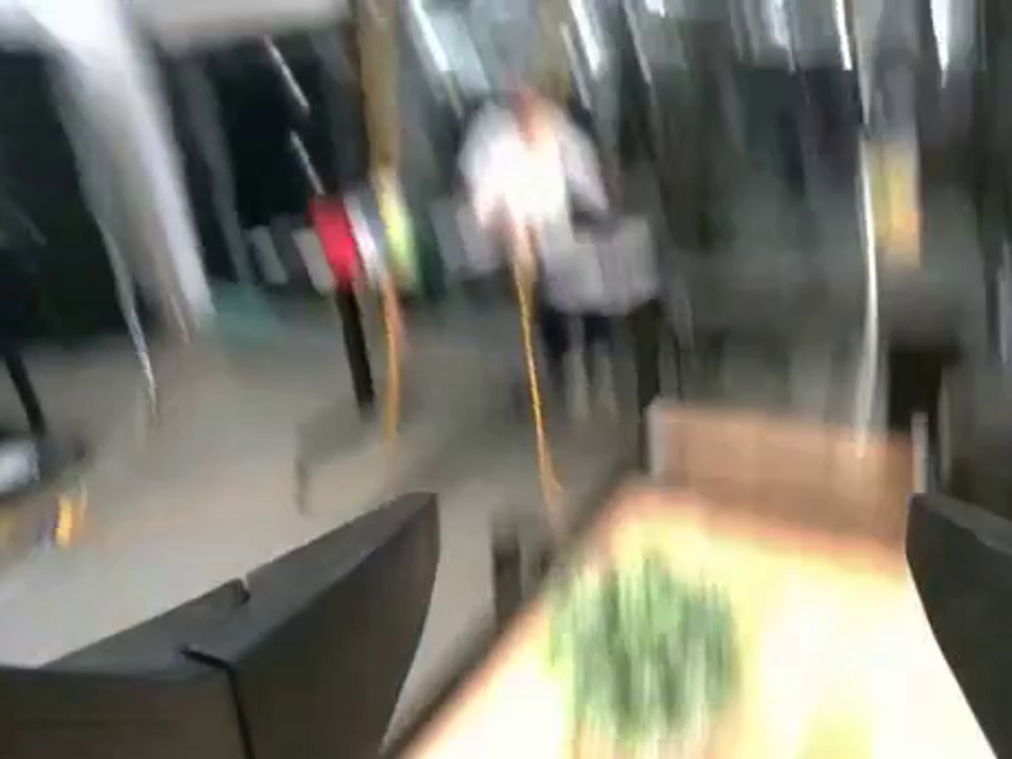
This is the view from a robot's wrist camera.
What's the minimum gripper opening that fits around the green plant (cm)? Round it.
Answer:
About 11 cm
